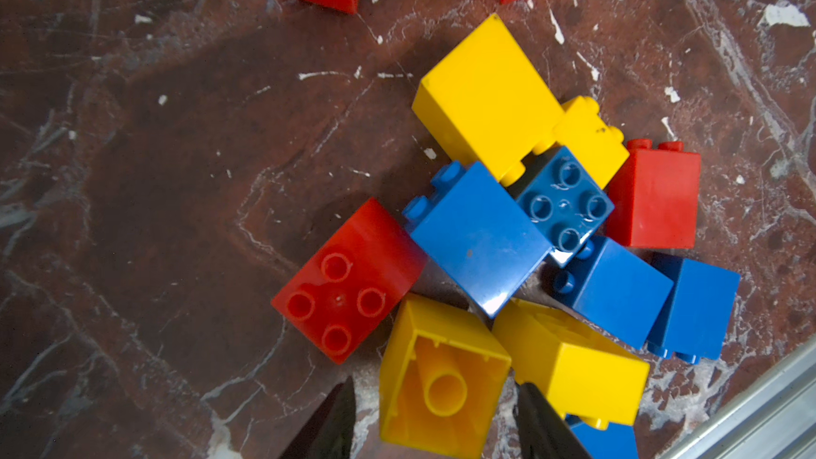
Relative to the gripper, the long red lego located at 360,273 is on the left.
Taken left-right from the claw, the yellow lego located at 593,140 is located 6.2 cm to the right.
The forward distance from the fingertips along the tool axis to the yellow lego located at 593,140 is 6.3 cm.
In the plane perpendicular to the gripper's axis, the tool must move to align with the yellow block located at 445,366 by 0.3 cm to the right and 0.8 cm up.
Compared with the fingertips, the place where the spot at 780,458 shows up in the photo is lower.
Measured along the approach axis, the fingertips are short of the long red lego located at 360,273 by 2.6 cm.
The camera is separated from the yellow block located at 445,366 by 9.6 cm.
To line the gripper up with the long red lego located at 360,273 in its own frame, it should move 2.5 cm to the left and 2.5 cm up.
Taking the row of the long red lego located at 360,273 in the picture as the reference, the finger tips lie below it.
